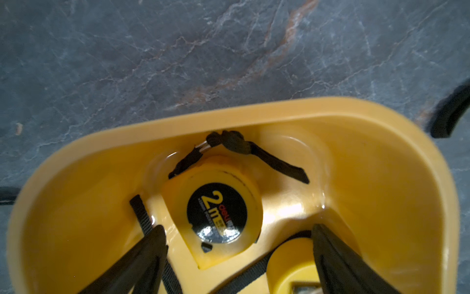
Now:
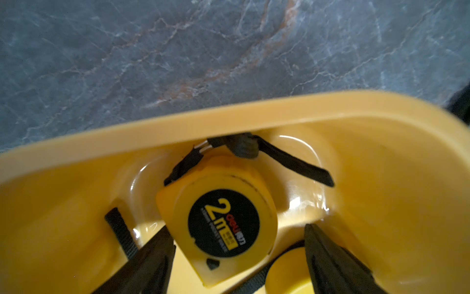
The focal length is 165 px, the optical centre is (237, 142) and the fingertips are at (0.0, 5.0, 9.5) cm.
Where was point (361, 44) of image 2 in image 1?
[353, 57]
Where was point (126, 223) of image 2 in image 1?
[146, 209]
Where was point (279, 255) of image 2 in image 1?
[279, 244]
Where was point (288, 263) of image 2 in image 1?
[286, 251]
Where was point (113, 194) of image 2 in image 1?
[137, 182]
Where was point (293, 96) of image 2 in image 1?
[282, 100]
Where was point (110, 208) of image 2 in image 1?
[134, 195]
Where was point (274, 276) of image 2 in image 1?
[273, 263]
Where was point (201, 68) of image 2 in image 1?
[213, 78]
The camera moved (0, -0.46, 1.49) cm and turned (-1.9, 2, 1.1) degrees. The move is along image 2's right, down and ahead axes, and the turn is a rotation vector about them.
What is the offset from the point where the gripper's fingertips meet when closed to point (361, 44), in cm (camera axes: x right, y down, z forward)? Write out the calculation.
In image 1: (353, 57)
Lens distortion: small
Corrected for the turn = (353, 57) rotated by (1.9, -2, -1.1) degrees = (345, 50)
Parallax in x = 345 - 361 = -16 px
Pixels from centre = 345 - 237 = 108 px
Depth = (focal length * move right - pixels from centre * move ahead) / parallax = (165 * 0 - 108 * 1.49) / (-16) = (0 - 160.92) / (-16) = -160.92 / (-16) = 10.1 cm
Right of the camera ~ 7.6 cm
Down from the camera ~ -5.6 cm
From the fingertips = (right, down, depth) - fingertips = (7.6, -5.6, 10.1) - (0.0, 5.0, 9.5) = (7.6, -10.6, 0.6) cm
Between the fingers? no
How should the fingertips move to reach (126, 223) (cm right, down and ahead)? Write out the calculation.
In image 1: (146, 209)
Lens distortion: small
Corrected for the turn = (146, 209) rotated by (1.9, -2, -1.1) degrees = (141, 206)
Parallax in y = 206 - 223 = -17 px
Pixels from centre = 206 - 142 = 64 px
Depth = (focal length * move down - pixels from centre * move ahead) / parallax = (165 * (-0.46) - 64 * 1.49) / (-17) = (-75.9 - 95.36) / (-17) = -171.26 / (-17) = 10.1 cm
Right of the camera ~ -6.9 cm
Down from the camera ~ 4.7 cm
From the fingertips = (right, down, depth) - fingertips = (-6.9, 4.7, 10.1) - (0.0, 5.0, 9.5) = (-6.9, -0.3, 0.6) cm
Between the fingers? no
